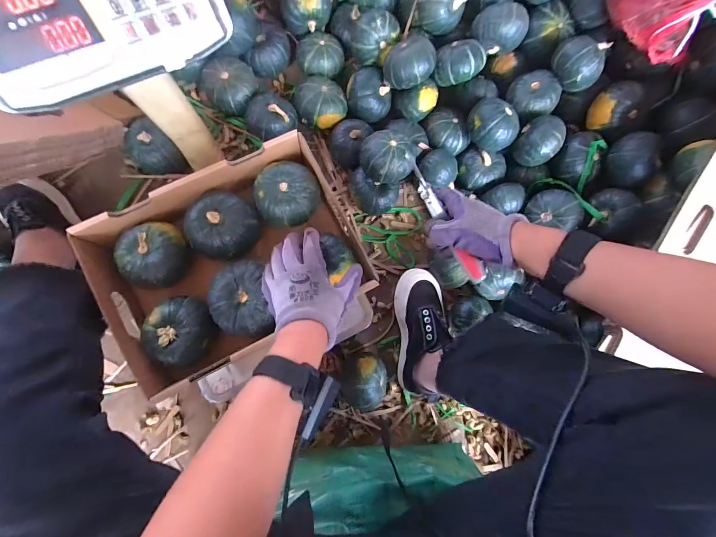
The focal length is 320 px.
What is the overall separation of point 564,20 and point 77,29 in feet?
2.340

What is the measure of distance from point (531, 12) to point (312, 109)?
0.426 metres

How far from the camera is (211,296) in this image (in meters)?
0.440

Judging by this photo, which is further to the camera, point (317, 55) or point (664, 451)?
point (317, 55)

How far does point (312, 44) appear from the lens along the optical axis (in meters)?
0.589

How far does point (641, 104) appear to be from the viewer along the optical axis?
541 millimetres

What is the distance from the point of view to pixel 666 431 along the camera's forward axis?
10.00 inches

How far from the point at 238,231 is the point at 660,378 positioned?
506mm

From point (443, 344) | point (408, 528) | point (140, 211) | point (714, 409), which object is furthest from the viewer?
point (443, 344)

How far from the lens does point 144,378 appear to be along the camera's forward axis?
1.364ft

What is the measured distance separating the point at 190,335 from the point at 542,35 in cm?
77.2

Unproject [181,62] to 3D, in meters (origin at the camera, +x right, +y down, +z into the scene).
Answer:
(-0.189, -0.220, 0.340)

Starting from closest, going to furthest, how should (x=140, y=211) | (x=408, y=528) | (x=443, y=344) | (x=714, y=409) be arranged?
1. (x=714, y=409)
2. (x=408, y=528)
3. (x=140, y=211)
4. (x=443, y=344)

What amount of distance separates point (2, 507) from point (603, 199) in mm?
822

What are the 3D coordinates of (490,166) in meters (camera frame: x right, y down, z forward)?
(0.255, -0.197, 0.610)

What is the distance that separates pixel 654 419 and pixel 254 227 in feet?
1.622

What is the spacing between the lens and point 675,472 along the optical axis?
237 mm

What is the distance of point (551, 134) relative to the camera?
543 millimetres

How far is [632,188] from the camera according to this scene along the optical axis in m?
0.538

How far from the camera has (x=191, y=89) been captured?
62.1 cm

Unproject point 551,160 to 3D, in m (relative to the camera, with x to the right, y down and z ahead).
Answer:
(0.354, -0.197, 0.580)

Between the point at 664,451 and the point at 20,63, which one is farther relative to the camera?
the point at 20,63

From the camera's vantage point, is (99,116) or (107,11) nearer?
(107,11)
